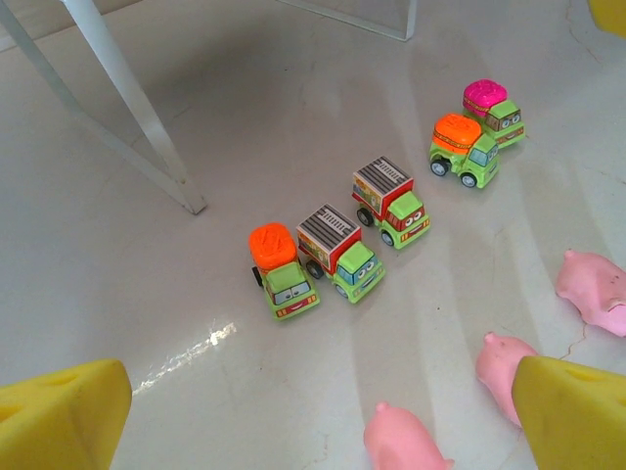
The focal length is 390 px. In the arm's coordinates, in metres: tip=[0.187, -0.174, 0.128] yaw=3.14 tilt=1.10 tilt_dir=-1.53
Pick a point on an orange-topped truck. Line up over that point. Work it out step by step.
Orange-topped truck: pixel (288, 284)
Where the gripper would land: (341, 451)
Offset right in the picture ≈ -0.025 m
Offset up in the picture ≈ 0.078 m
Picture right, in the arm's axes = (cos(yaw), sin(yaw)) = (cos(3.14), sin(3.14)) = (-1.000, 0.002)
Picture up, in the arm's axes = (-sin(yaw), cos(yaw)) = (-0.002, -1.000)
Move = offset right × picture right + offset up × picture up = -0.025 × (-1.000, 0.002) + 0.078 × (-0.002, -1.000) = (0.025, -0.078) m
New position = tip + move = (0.187, -0.174) + (0.025, -0.078) = (0.212, -0.252) m
Distance to move = √(0.025² + (-0.078)²) = 0.082 m
Lined up before the move (within 0.02 m)? 0.082 ≥ 0.02, so no
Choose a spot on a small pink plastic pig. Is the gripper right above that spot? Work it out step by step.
Small pink plastic pig: pixel (590, 281)
Where the gripper would land: (341, 451)
Offset right in the picture ≈ 0.136 m
Offset up in the picture ≈ 0.072 m
Picture right, in the arm's axes = (cos(yaw), sin(yaw)) = (cos(3.14), sin(3.14)) = (-1.000, 0.002)
Picture up, in the arm's axes = (-sin(yaw), cos(yaw)) = (-0.002, -1.000)
Move = offset right × picture right + offset up × picture up = 0.136 × (-1.000, 0.002) + 0.072 × (-0.002, -1.000) = (-0.136, -0.072) m
New position = tip + move = (0.187, -0.174) + (-0.136, -0.072) = (0.051, -0.246) m
Distance to move = √((-0.136)² + (-0.072)²) = 0.154 m
Lined up (within 0.02 m)? 0.154 ≥ 0.02, so no
